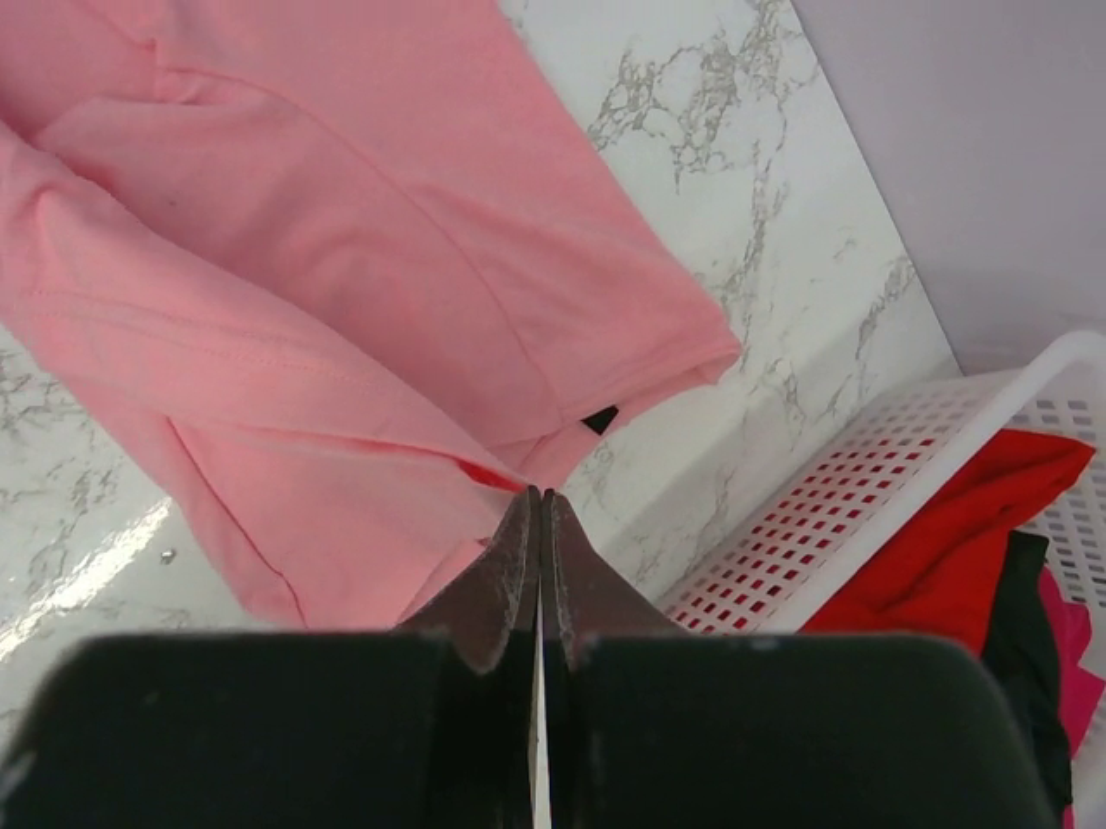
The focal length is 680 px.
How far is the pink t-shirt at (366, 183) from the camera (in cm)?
27.3
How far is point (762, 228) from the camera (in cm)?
35.4
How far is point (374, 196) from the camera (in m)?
0.278
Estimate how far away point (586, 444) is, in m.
0.332
